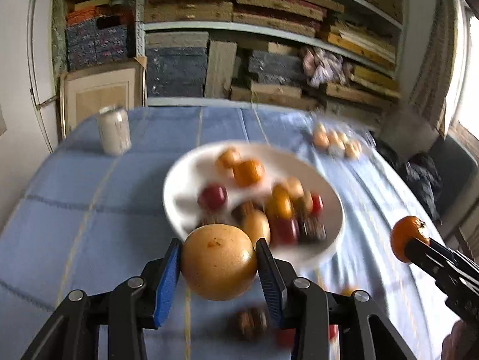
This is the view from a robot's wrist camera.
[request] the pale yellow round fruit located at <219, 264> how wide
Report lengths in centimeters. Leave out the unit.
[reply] 4.1
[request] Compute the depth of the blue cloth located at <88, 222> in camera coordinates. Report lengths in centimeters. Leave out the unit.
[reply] 25.2
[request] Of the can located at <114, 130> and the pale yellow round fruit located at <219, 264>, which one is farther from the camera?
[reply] can
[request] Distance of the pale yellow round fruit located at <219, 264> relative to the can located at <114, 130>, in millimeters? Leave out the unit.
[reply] 351
